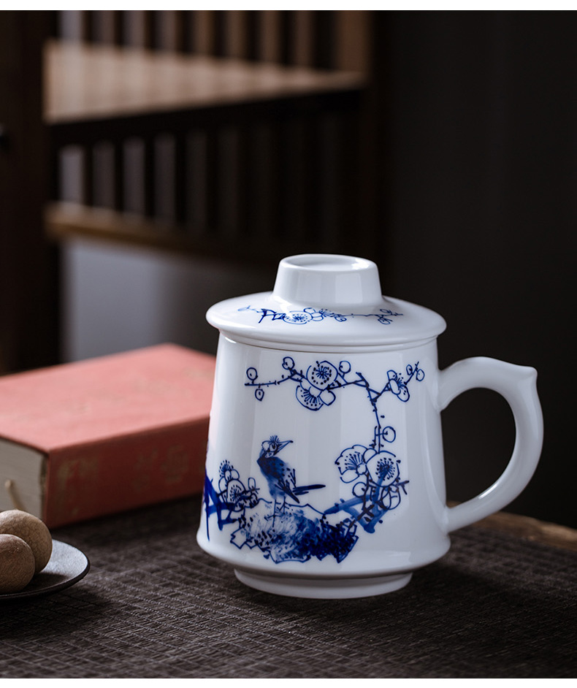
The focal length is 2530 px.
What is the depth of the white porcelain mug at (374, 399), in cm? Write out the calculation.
Edges: (209, 425), (544, 427)
Actual size ≈ 12.5 cm
Size in the image = √((544 − 209)² + (427 − 425)²) = 335 px
Depth = focal length × actual size / size in the image = 2530 × 12.5 / 335 = 94.4 cm
